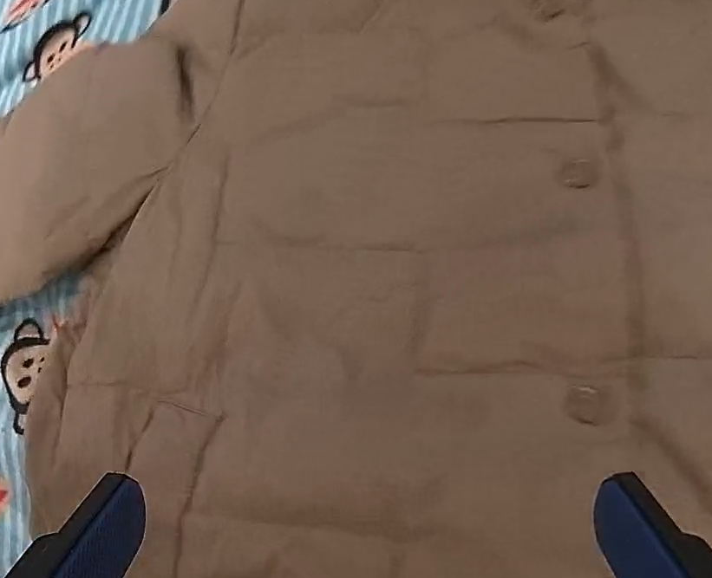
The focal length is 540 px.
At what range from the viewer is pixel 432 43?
25.1 centimetres

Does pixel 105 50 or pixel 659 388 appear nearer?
pixel 659 388

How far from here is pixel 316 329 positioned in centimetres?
22.6

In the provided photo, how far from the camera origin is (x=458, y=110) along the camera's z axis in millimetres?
240

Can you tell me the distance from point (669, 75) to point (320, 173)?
181mm

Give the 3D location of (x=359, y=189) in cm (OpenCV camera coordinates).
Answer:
(0.1, -4.5, 23.6)

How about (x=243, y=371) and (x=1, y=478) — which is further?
(x=1, y=478)

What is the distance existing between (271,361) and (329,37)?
6.71 inches

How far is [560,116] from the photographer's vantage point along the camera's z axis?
0.23 m

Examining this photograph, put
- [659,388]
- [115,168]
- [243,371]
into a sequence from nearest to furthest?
[659,388] → [243,371] → [115,168]

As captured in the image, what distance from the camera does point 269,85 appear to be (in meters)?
0.26

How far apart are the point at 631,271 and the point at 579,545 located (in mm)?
110

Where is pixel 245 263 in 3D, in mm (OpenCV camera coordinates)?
(-51, -12, 242)

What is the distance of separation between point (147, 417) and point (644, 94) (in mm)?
285

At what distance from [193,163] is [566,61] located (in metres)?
0.19

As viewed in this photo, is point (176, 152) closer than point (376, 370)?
No

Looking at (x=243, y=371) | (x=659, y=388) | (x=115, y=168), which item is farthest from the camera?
(x=115, y=168)

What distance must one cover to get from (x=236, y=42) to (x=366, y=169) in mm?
116

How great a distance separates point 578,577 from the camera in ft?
0.53

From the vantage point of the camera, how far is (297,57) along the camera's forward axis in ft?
0.86

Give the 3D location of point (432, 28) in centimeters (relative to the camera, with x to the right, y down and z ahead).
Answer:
(3.8, -13.6, 25.1)

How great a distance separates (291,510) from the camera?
0.646 feet

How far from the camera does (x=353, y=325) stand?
22.3 centimetres
